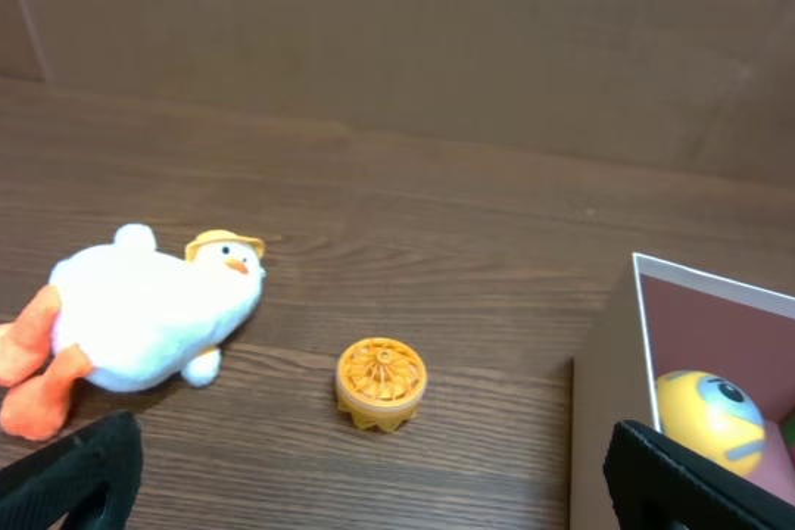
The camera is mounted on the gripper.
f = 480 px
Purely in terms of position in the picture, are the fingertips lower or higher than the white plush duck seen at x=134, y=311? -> Lower
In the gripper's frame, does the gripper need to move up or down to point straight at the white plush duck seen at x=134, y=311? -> Down
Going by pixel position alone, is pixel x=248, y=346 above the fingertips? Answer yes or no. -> Yes
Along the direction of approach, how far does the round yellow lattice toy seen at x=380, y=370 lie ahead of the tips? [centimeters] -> 14.8 cm
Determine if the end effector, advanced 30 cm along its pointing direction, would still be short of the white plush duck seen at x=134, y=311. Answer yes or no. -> No
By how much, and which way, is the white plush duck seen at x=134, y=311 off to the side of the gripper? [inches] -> Left by 4.7 in
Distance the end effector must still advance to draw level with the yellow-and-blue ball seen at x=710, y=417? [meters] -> 0.108 m
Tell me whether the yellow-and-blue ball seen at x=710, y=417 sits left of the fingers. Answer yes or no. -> No
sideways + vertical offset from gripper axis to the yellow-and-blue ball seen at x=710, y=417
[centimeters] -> Right by 16.7 cm; down by 9.9 cm
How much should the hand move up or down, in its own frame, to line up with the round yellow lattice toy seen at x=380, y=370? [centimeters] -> Down by 10.1 cm
